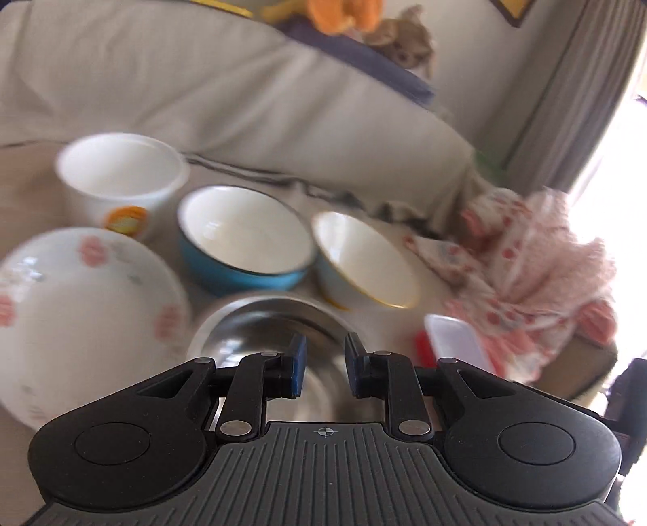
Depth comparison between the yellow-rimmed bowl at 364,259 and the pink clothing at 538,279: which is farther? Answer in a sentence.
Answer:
Measured from the camera, the farther of the yellow-rimmed bowl at 364,259 and the pink clothing at 538,279 is the pink clothing.
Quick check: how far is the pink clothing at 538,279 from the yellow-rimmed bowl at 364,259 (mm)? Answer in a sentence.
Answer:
The distance of the pink clothing at 538,279 from the yellow-rimmed bowl at 364,259 is about 369 mm.
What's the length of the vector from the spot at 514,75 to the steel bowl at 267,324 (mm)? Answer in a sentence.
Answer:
The estimated distance from the steel bowl at 267,324 to the spot at 514,75 is 1227 mm.
